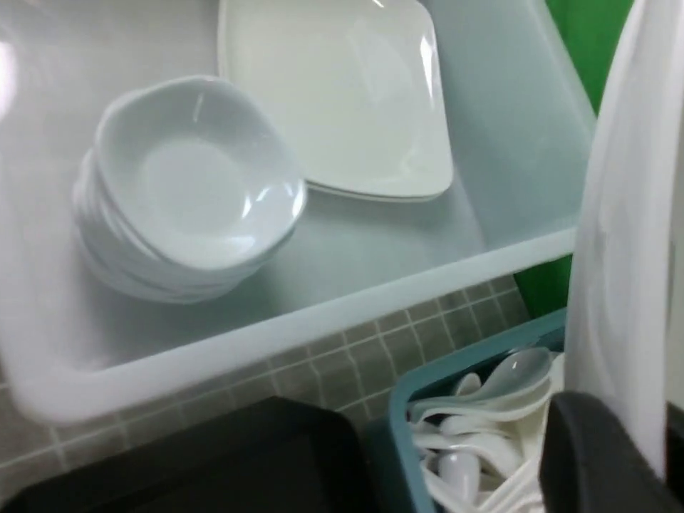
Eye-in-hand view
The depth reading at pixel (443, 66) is 68 centimetres.
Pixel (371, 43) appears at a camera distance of 67 centimetres.
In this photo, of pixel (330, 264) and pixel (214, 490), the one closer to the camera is pixel (214, 490).
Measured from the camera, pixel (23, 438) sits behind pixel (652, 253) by 31 centimetres.
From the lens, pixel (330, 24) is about 65 centimetres away.
